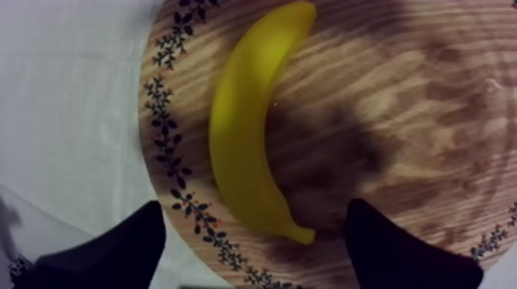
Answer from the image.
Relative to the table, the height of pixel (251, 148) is 1.3 inches.
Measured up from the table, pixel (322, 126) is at 0.0 inches.
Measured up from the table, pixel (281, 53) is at 1.0 inches.
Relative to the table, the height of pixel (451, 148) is 0.0 inches.
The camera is 7.1 inches above the table.
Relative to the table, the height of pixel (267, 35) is 1.1 inches.
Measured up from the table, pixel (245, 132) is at 1.3 inches.
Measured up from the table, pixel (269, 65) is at 1.2 inches.
